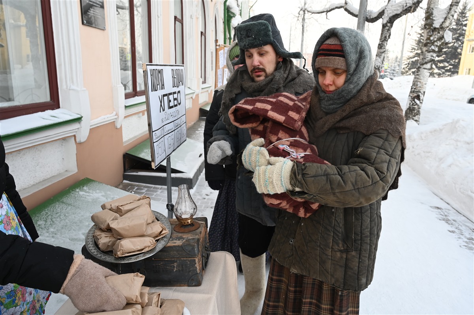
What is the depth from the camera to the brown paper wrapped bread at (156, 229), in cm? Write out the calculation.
Edge pixels: (146, 225), (167, 233)
Real size across the line of sight ≈ 10.4 cm
Size in the image = sqrt((167 - 146)^2 + (233 - 225)^2) = 22 px
Focal length ≈ 300 px
Distance = focal length * real size / size in the image = 300 * 10.4 / 22 = 141.8 cm
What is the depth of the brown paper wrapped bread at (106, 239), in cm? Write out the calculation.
Edge pixels: (101, 229), (102, 251)
Real size across the line of sight ≈ 9.6 cm
Size in the image = sqrt((102 - 101)^2 + (251 - 229)^2) = 22 px
Distance = focal length * real size / size in the image = 300 * 9.6 / 22 = 130.9 cm
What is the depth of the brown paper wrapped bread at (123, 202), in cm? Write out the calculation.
Edge pixels: (102, 209), (142, 196)
Real size across the line of sight ≈ 21.6 cm
Size in the image = sqrt((142 - 102)^2 + (209 - 196)^2) = 42 px
Distance = focal length * real size / size in the image = 300 * 21.6 / 42 = 154.3 cm
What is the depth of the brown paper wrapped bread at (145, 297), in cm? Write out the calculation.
Edge pixels: (145, 286), (143, 307)
Real size across the line of sight ≈ 8.0 cm
Size in the image = sqrt((145 - 143)^2 + (307 - 286)^2) = 21 px
Distance = focal length * real size / size in the image = 300 * 8.0 / 21 = 114.3 cm
